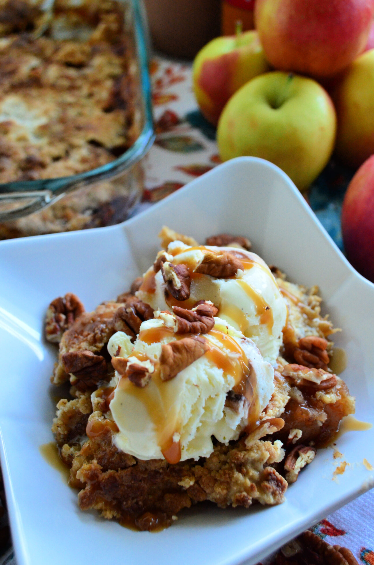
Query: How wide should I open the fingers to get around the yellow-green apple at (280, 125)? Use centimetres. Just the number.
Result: 6.7
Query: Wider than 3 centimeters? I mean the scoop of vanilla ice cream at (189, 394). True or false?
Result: true
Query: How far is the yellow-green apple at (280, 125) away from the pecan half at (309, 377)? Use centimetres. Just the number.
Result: 17.8
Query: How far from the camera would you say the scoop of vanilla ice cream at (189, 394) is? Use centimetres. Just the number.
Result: 26.7
